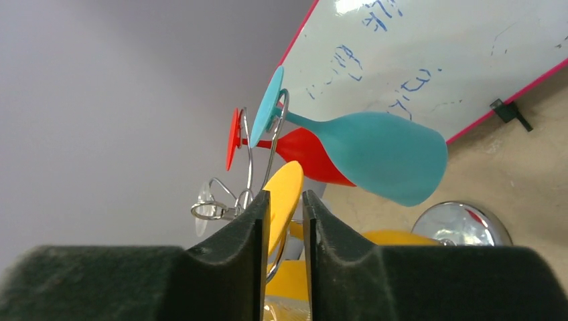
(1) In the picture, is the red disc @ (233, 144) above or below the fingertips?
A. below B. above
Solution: B
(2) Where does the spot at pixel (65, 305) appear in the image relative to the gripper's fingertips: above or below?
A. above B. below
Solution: B
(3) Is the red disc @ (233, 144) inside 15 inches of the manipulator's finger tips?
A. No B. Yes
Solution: B
